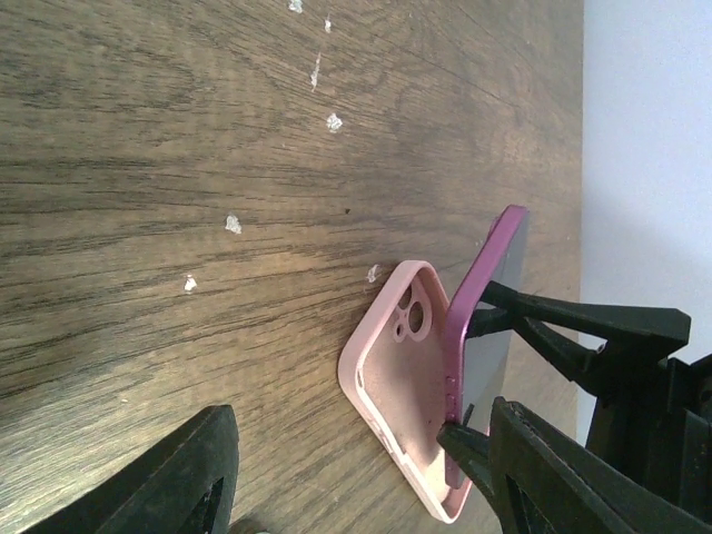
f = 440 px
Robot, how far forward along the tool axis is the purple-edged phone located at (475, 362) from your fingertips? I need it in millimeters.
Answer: 85 millimeters
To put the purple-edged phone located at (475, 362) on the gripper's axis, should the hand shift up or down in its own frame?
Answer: down
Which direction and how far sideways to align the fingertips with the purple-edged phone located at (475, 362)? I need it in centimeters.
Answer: right 5 centimeters
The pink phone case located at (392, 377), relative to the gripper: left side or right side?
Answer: right
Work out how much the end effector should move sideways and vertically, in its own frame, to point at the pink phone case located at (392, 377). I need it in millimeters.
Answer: right 14 millimeters, down 63 millimeters
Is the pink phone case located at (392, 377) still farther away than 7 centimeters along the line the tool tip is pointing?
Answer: yes
